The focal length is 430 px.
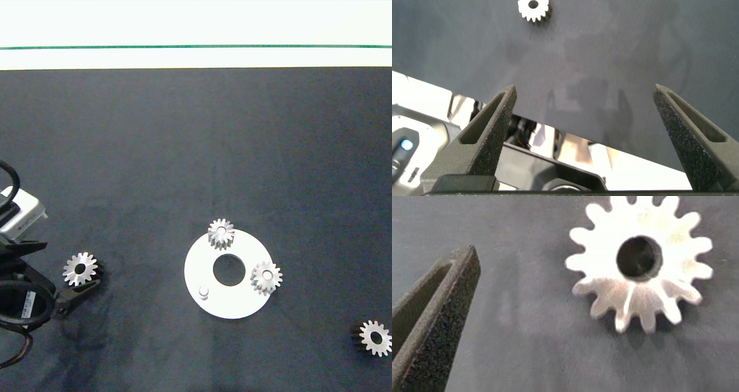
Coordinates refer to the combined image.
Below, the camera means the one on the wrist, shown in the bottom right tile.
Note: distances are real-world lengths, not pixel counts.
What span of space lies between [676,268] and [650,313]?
0.057 feet

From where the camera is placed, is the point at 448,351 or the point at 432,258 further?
the point at 432,258

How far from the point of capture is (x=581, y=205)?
0.559 feet

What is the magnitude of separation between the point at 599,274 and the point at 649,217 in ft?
0.08

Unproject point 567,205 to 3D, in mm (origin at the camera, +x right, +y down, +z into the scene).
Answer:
(1, -35, 171)

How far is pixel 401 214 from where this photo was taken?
0.580ft

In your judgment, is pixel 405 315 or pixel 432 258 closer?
pixel 405 315

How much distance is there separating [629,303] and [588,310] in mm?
35

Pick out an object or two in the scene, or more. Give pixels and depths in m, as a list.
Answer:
- larger gear [638,257]: 0.150 m

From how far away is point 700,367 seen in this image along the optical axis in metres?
0.17

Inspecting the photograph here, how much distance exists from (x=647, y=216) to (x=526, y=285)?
61 mm

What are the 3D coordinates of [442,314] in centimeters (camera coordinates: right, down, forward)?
(-2.8, 0.5, 10.5)

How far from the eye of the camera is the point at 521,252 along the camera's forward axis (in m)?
0.17

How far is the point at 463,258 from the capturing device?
0.12m

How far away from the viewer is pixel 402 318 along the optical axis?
98mm

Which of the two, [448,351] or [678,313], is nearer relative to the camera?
[448,351]

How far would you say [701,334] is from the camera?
17.3 centimetres

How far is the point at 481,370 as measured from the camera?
0.18 m
